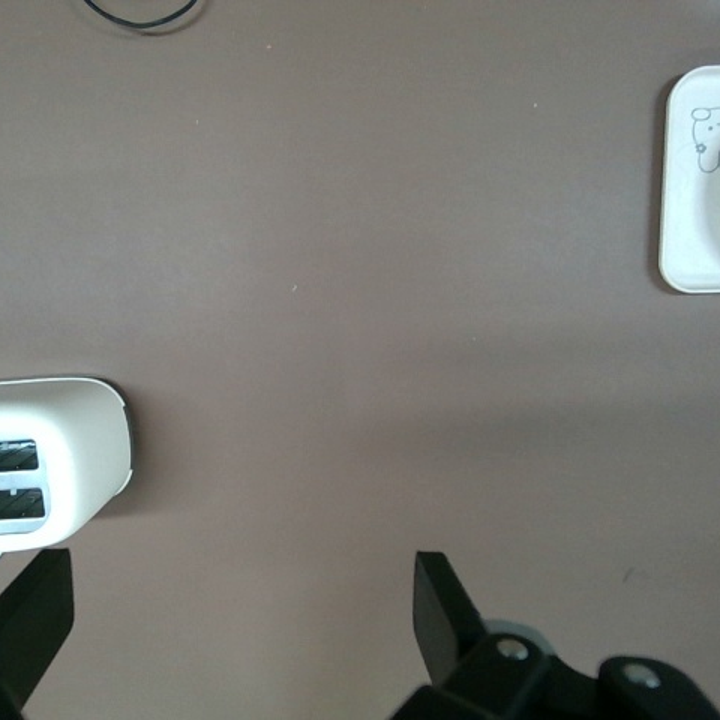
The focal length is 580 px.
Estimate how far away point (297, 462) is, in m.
0.64
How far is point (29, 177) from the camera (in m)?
0.61
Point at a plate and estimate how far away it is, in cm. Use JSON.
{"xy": [710, 131], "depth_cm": 57.3}
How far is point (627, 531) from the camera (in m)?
0.63
